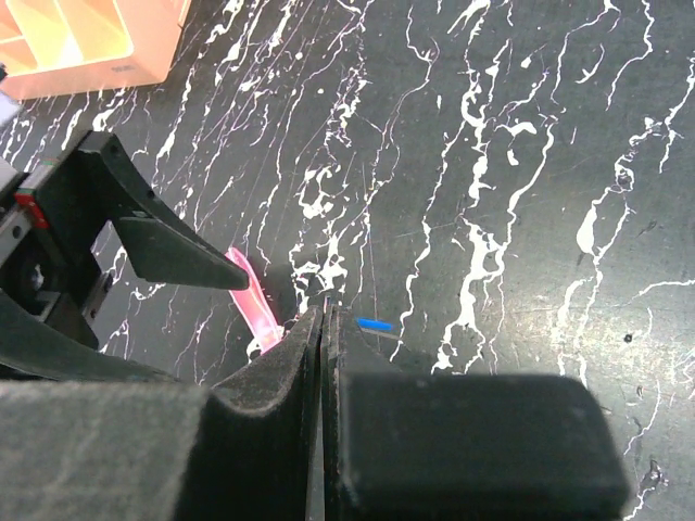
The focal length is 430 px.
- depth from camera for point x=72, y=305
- 21.9 centimeters.
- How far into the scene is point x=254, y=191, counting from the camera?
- 35.0 centimeters.
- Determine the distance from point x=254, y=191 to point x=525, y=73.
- 21.6 centimeters.
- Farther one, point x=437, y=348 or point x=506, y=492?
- Point x=437, y=348.
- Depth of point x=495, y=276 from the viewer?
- 25.2 centimeters.
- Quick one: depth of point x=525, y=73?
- 27.6 centimeters.
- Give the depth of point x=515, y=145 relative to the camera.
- 26.7 centimeters.
